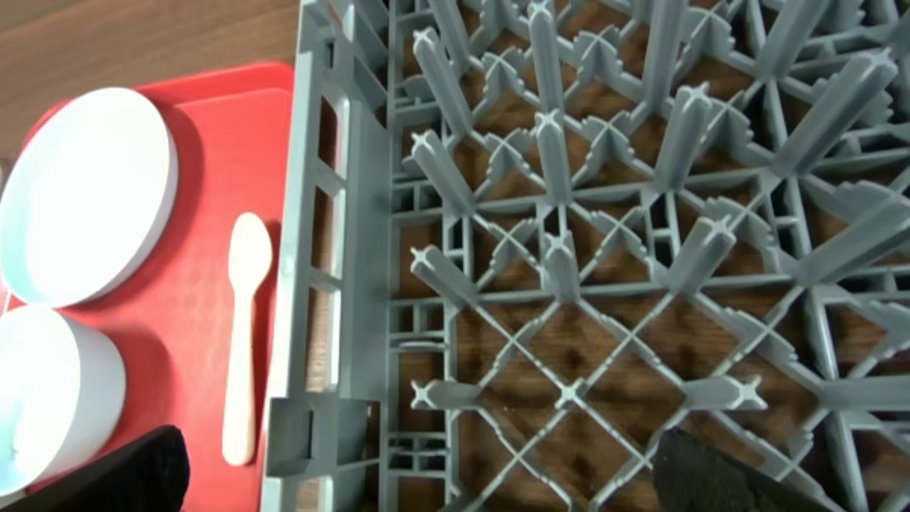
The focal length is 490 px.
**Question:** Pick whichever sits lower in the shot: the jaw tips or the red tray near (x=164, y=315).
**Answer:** the jaw tips

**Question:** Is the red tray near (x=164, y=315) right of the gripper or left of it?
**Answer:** left

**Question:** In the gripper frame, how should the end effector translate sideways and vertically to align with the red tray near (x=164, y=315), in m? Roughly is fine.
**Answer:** 0.19 left, 0.10 down

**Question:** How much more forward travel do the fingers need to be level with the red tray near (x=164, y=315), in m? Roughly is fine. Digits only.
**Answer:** 0.23

